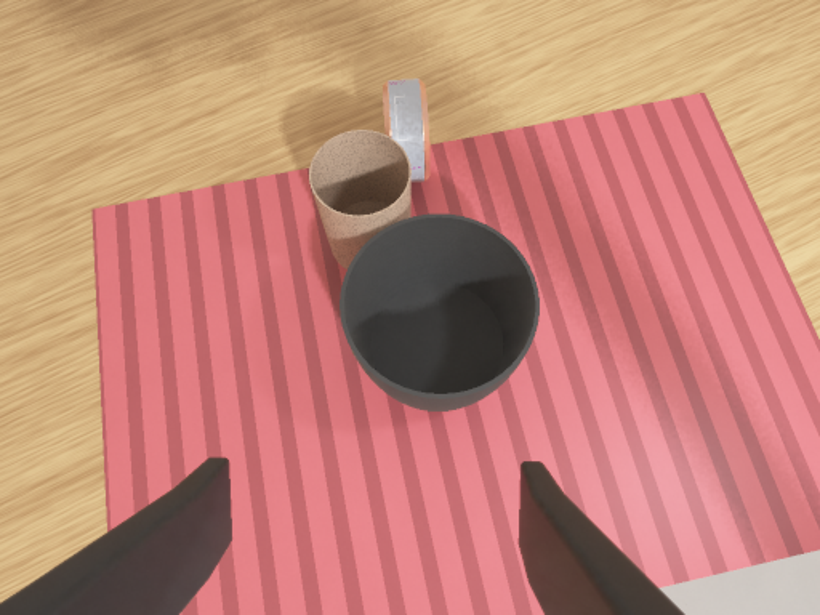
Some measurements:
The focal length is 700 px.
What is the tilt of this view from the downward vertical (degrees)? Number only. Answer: 22
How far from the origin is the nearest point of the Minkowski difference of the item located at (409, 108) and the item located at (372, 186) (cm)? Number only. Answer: 0.7
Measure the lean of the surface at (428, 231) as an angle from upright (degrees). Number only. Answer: 4
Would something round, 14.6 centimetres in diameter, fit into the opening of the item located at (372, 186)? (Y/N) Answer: N.
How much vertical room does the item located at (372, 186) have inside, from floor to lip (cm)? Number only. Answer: 9.5
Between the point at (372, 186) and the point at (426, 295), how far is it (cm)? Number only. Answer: 10.2
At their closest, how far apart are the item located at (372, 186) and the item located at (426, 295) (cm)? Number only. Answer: 0.5
